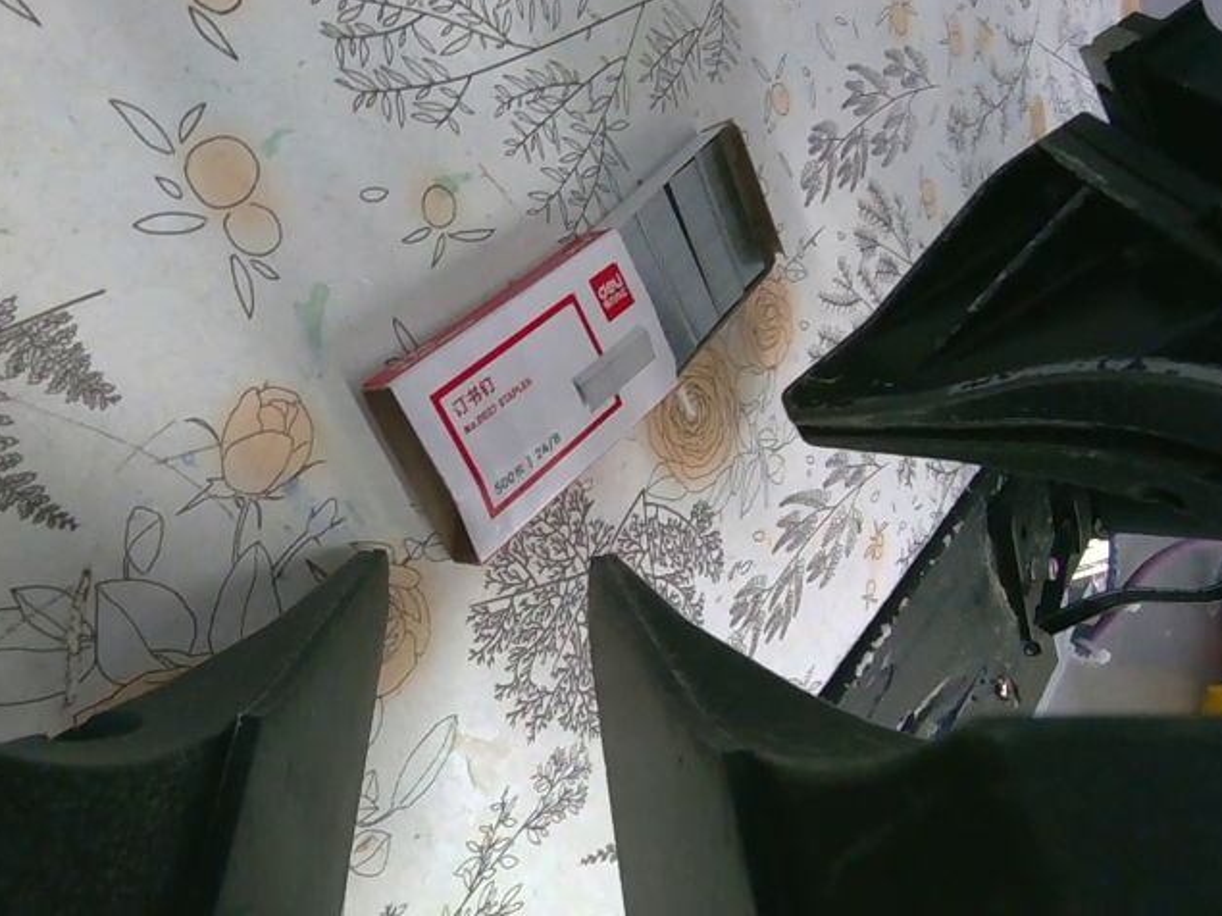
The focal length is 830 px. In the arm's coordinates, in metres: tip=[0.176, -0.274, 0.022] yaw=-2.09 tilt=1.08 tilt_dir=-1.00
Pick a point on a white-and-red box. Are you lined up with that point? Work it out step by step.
White-and-red box: at (510, 401)
Spot straight below the gripper: (449, 562)
Offset right in the picture ~ 0.007 m
Offset up in the picture ~ 0.030 m
Picture right, in the arm's axes = (cos(yaw), sin(yaw)) = (cos(-2.09), sin(-2.09)) = (-0.496, -0.868)
Picture up, in the arm's axes = (-sin(yaw), cos(yaw)) = (0.868, -0.496)
Move = offset right * picture right + offset up * picture up = 0.007 * (-0.496, -0.868) + 0.030 * (0.868, -0.496) = (0.023, -0.021) m
Target = tip + move = (0.176, -0.274) + (0.023, -0.021) = (0.199, -0.295) m
Length of the move = sqrt(0.023**2 + (-0.021)**2) = 0.031 m
Lined up (within 0.02 m)? 0.031 >= 0.02, so no
